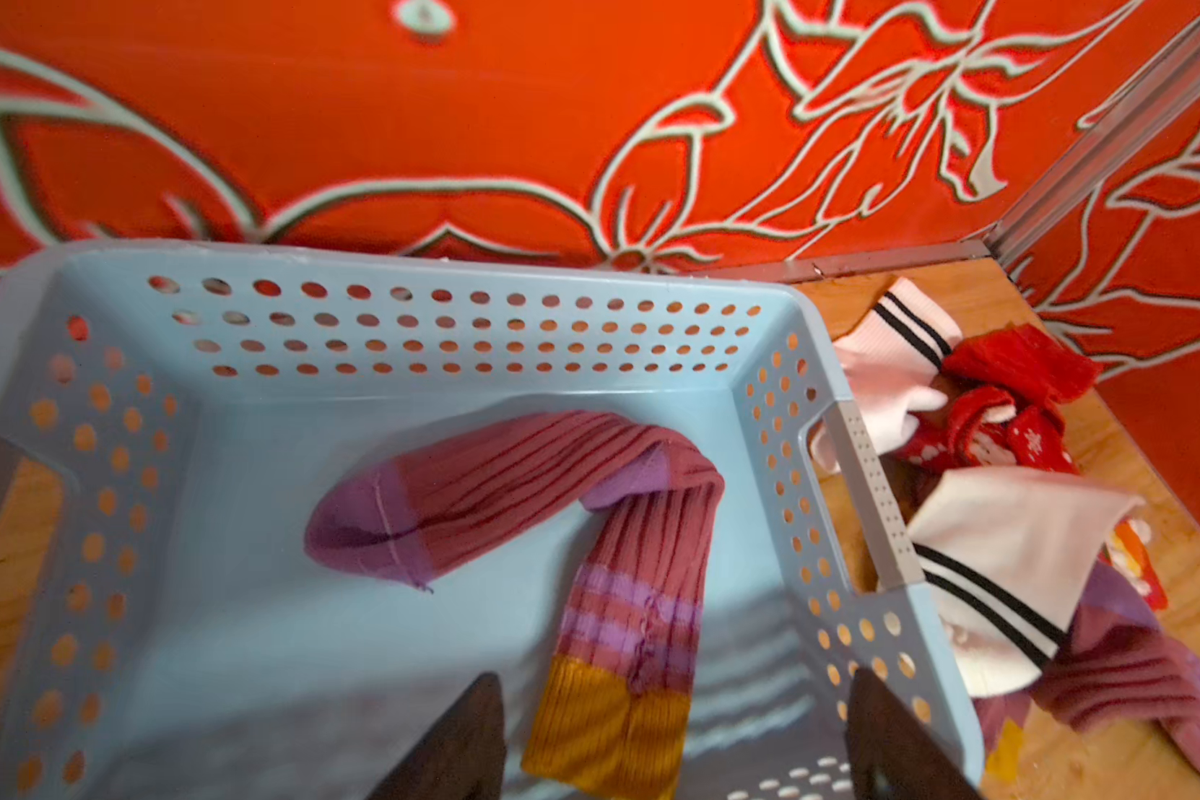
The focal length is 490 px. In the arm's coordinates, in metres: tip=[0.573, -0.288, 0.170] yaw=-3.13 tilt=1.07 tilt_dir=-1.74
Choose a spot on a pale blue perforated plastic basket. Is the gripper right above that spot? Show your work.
Pale blue perforated plastic basket: at (199, 377)
Where the gripper would land: (580, 722)
Offset right in the image ≈ -0.175 m
Offset up in the image ≈ 0.119 m
Image right, in the arm's axes = (cos(yaw), sin(yaw)) = (cos(-3.13), sin(-3.13)) = (-1.000, -0.012)
Image up, in the arm's axes = (-sin(yaw), cos(yaw)) = (0.012, -1.000)
Move = offset right * image right + offset up * image up = -0.175 * (-1.000, -0.012) + 0.119 * (0.012, -1.000) = (0.176, -0.117) m
Goal = tip + move = (0.573, -0.288) + (0.176, -0.117) = (0.749, -0.405) m
Length of the move = sqrt(0.176^2 + (-0.117)^2) = 0.211 m
Lined up (within 0.02 m)? 0.211 >= 0.02, so no
